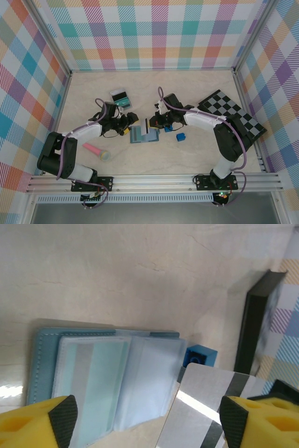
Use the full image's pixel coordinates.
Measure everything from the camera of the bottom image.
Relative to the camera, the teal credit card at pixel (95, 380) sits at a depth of 136 millimeters.
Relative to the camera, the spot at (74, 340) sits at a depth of 114 millimeters.
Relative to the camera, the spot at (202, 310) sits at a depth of 259 millimeters.
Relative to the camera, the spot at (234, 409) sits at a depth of 80 millimeters.
